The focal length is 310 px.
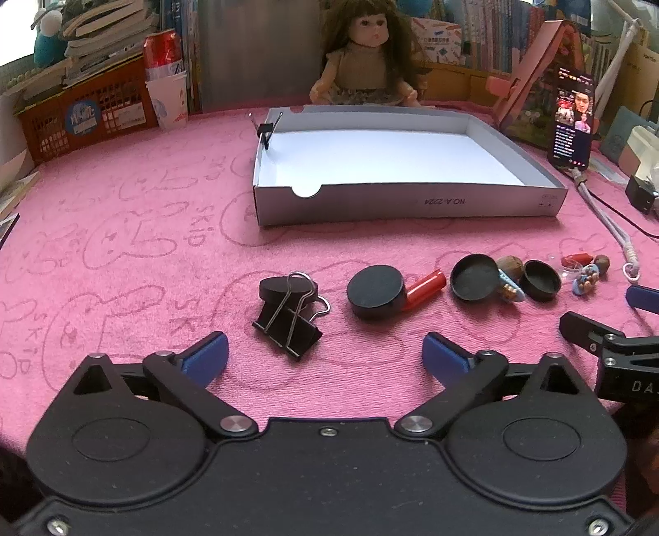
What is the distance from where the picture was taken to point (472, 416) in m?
0.058

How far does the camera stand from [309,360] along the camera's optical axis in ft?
0.502

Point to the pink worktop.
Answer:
[124, 231]

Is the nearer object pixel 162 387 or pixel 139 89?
pixel 162 387

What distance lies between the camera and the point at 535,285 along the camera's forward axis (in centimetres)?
17.6

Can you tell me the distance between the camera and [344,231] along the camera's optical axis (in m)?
0.229

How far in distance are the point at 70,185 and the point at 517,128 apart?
0.717m

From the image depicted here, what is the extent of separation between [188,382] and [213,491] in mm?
40

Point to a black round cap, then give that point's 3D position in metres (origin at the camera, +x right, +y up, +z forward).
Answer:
[375,290], at (0.026, -0.017, 0.168)

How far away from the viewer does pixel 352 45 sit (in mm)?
422

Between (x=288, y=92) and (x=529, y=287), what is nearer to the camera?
(x=529, y=287)

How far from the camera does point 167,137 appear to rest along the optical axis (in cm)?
42.0

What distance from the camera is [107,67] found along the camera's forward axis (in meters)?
0.366

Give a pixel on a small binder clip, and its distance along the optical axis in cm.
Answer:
[265, 132], 30.2 cm

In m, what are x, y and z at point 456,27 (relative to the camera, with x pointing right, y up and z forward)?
(0.264, 0.477, 0.457)

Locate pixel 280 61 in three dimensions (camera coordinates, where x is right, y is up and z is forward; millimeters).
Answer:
(-89, 367, 481)

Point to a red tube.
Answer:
[426,284]

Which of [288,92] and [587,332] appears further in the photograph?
[288,92]

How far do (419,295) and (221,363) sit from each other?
0.115 metres

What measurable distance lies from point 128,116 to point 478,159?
0.612m

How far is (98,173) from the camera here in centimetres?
33.9
